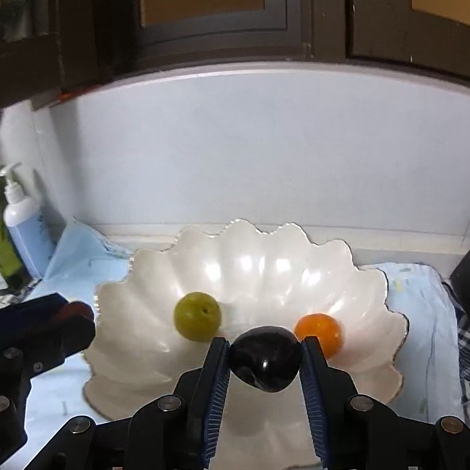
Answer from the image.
[INFO] deeper object, the orange fruit at column 319, row 325 vs the white scalloped bowl: the white scalloped bowl
[INFO] required jaw opening for the green fruit at column 198, row 314: 45 mm
